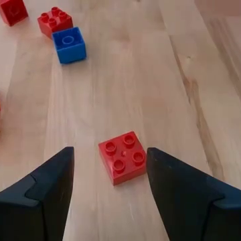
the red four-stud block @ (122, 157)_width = 3.2 cm
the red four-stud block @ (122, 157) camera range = 16.9 cm
